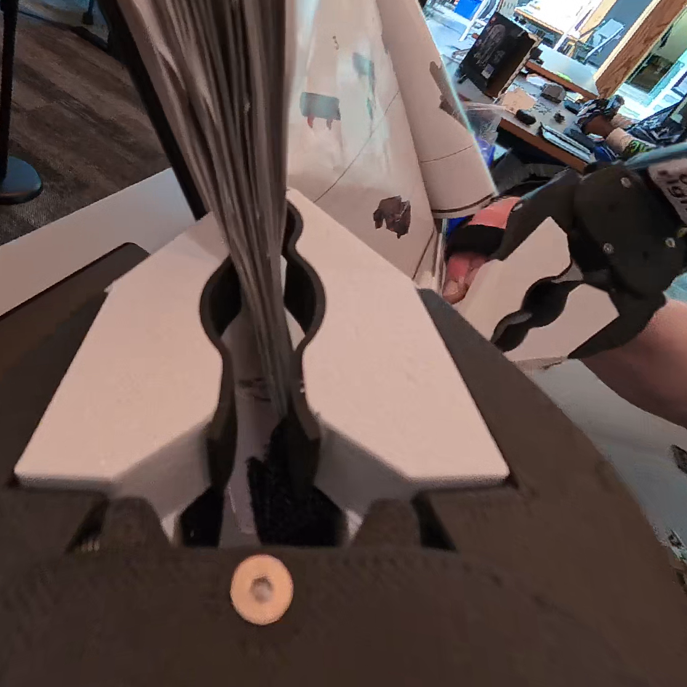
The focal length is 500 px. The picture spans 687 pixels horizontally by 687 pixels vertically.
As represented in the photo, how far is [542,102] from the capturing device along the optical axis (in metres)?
2.35

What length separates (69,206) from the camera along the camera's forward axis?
148.7cm

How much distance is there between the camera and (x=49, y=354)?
7.6 centimetres

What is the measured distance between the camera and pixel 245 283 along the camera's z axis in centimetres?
10.3

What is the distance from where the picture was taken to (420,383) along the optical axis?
0.08 meters

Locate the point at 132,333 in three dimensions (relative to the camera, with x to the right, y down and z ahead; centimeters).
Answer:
(-3.6, -0.2, 8.1)

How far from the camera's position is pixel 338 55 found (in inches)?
7.18

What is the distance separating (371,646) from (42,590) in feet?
0.10

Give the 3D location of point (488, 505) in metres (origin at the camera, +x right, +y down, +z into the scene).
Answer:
(0.017, 0.018, 0.069)

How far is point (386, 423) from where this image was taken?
0.07 metres

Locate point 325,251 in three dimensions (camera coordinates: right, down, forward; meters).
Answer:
(-0.004, -0.020, 0.104)

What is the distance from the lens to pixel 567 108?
99.02 inches

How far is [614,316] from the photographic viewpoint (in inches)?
11.26
